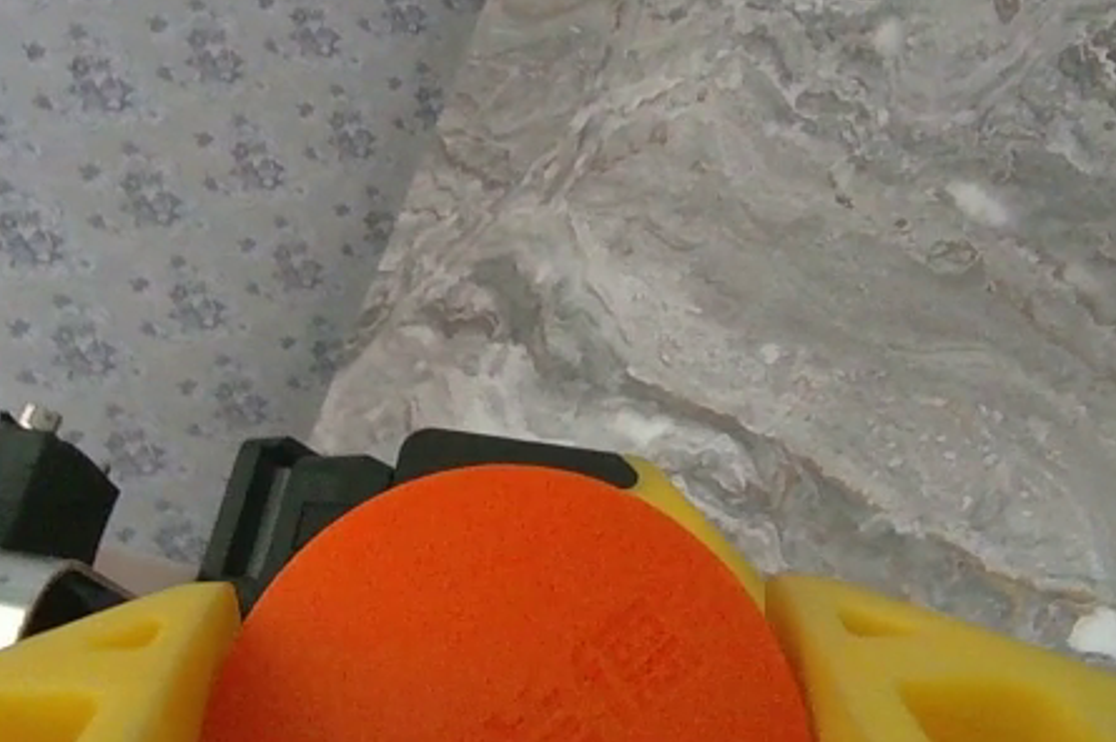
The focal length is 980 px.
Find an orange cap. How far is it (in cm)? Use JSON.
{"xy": [502, 668], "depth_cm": 7.9}
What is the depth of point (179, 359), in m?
0.728
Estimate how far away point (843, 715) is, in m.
0.072
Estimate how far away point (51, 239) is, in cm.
66.5
